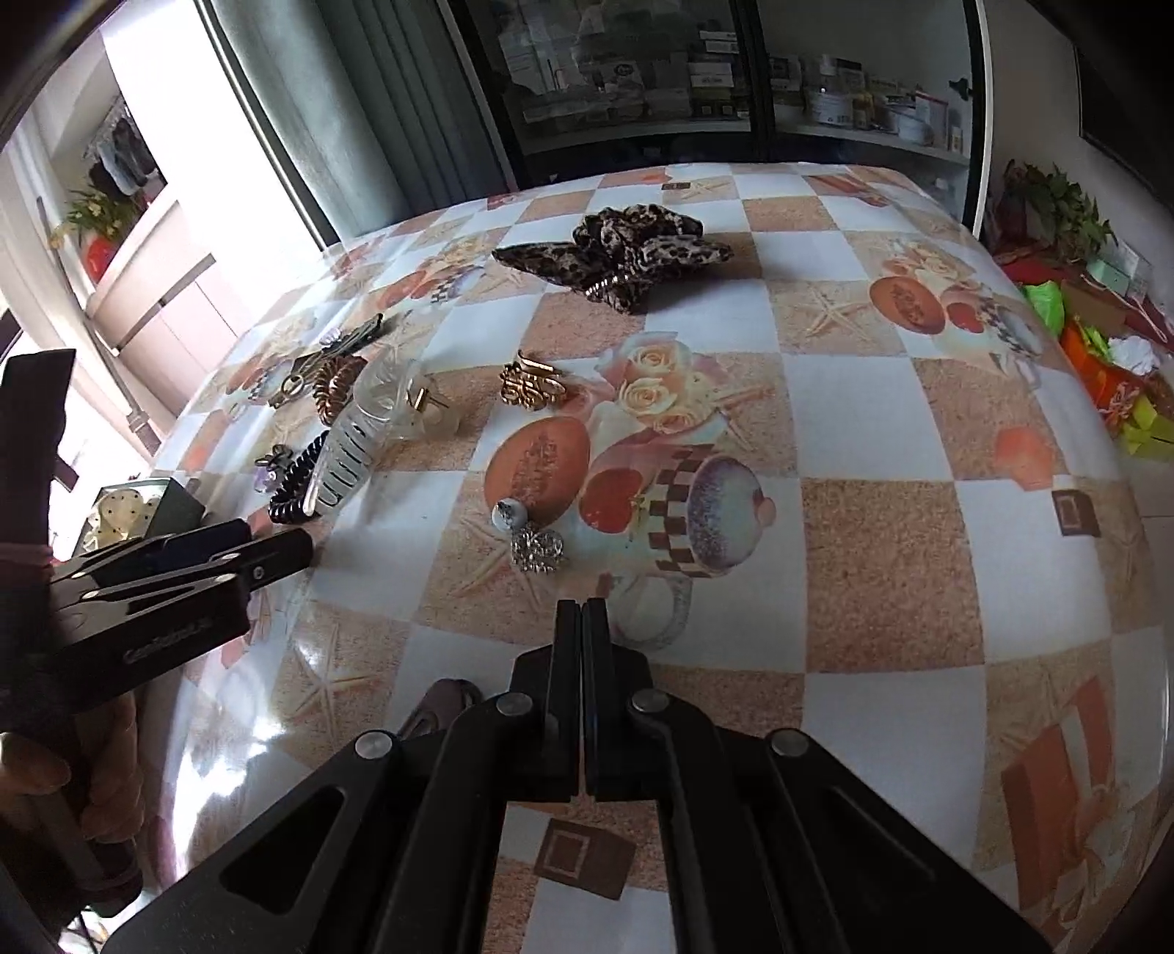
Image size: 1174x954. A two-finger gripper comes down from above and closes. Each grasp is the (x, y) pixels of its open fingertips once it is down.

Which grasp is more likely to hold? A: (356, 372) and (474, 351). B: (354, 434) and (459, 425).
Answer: B

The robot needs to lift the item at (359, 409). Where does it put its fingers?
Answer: [[390, 489], [440, 367]]

